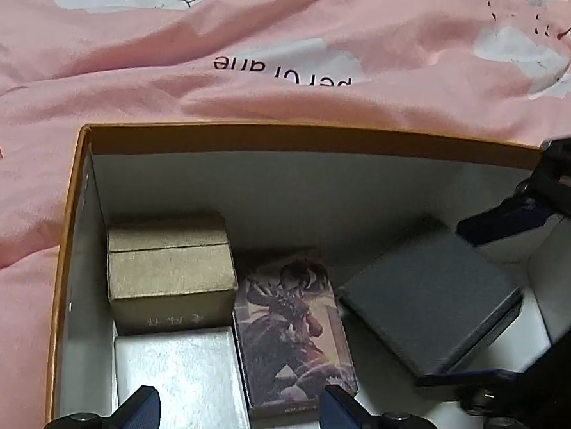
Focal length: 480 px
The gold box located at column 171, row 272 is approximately 6 cm in width.
